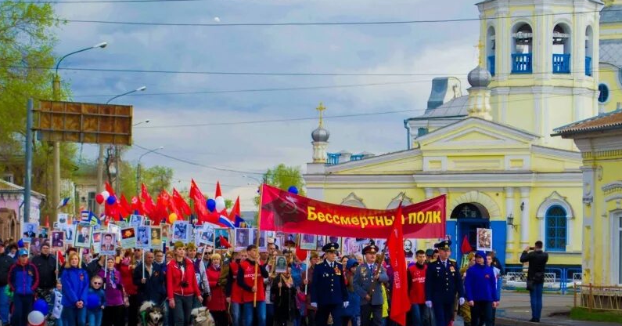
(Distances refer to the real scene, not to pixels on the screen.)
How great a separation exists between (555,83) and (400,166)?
8.94 m

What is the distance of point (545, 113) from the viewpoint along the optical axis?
69537mm

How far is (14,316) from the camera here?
23.9 m

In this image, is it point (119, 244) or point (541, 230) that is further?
point (541, 230)

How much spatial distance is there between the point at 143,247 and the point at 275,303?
435 centimetres

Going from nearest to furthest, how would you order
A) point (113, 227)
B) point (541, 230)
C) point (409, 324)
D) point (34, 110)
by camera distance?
point (409, 324)
point (113, 227)
point (34, 110)
point (541, 230)

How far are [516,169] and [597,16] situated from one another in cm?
965

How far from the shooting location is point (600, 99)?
7918 centimetres

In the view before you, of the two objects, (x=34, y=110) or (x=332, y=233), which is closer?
(x=332, y=233)

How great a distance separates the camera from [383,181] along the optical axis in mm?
69012

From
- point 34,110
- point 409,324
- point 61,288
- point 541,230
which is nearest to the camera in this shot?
point 61,288

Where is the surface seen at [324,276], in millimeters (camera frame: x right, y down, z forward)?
(222, 1884, 22736)

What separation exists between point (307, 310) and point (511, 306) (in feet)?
48.6

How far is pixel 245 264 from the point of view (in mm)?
23310

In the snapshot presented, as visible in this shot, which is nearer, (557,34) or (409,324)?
(409,324)

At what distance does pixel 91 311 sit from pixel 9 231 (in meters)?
52.6

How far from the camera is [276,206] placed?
2442 cm

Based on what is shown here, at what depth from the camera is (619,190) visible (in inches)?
1308

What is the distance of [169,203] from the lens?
37.4m

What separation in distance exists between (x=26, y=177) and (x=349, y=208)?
1907 centimetres

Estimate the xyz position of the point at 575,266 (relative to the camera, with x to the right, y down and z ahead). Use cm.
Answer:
(1251, 487, 6460)

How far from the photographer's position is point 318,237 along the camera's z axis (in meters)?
29.0

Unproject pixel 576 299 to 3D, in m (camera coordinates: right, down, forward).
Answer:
(6.54, 3.36, 33.65)
